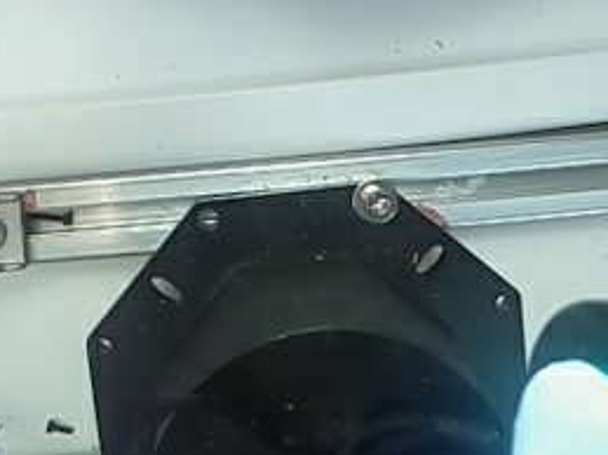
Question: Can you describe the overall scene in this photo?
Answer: A black, angular plate with a large round recess sits in front of a silver metal rail on a pale surface. A shiny fastener sits at the plate's upper edge, and a metal bracket is at the left end of the visible rail. Small dark bits are scattered about, and a bright, bluish-white shape is at the lower right.

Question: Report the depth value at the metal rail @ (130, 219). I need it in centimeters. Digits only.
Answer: 29.1

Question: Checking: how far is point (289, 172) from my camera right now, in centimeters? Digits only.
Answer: 29.2

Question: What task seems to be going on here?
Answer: A black plate seems to be getting fastened to, or removed from, a metal rail with a screw.

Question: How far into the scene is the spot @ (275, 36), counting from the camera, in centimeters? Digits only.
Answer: 28.4

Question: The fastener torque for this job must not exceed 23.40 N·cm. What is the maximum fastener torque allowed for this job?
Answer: The maximum fastener torque allowed is 23.40 N·cm.

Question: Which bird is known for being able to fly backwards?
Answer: The hummingbird

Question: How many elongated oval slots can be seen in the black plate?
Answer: Two

